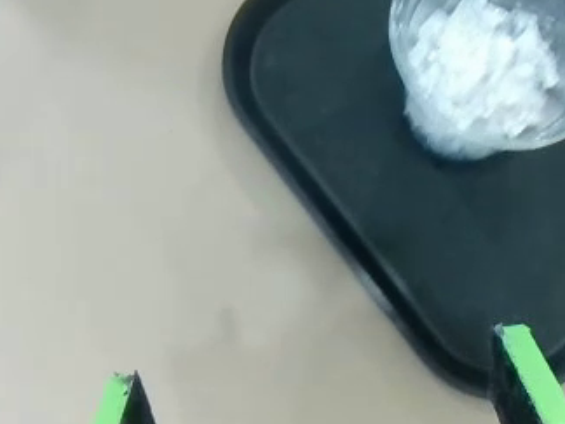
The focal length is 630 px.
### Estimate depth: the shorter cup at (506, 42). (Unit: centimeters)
26.9 centimeters

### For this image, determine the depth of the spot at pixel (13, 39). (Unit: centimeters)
36.0 centimeters

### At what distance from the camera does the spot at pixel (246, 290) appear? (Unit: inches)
13.0 inches

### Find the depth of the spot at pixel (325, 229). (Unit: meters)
0.324 meters

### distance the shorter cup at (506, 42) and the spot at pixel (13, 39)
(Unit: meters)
0.288 meters

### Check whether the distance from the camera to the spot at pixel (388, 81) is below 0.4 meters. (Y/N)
Y

